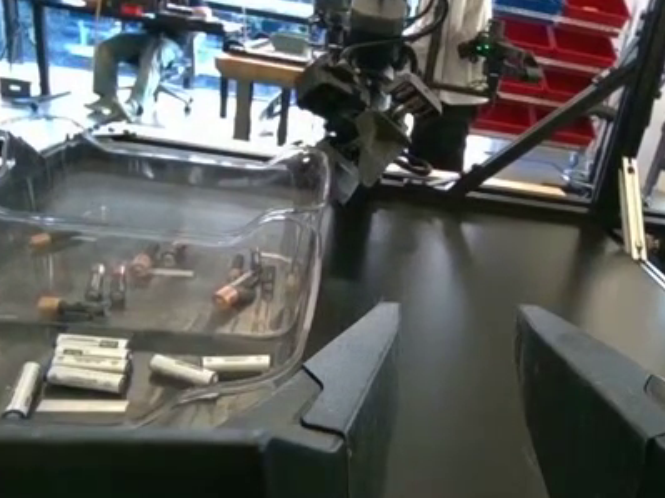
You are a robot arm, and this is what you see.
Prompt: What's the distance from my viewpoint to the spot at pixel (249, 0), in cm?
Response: Around 282.2cm.

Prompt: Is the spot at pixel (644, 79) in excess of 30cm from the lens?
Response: Yes.

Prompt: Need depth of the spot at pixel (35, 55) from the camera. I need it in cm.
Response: Around 319.5cm.

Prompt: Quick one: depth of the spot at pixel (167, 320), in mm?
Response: Around 353mm.

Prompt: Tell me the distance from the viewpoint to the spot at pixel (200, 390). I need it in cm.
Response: Around 29.7cm.

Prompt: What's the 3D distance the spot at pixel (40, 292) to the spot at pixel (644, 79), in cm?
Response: Around 63.1cm.

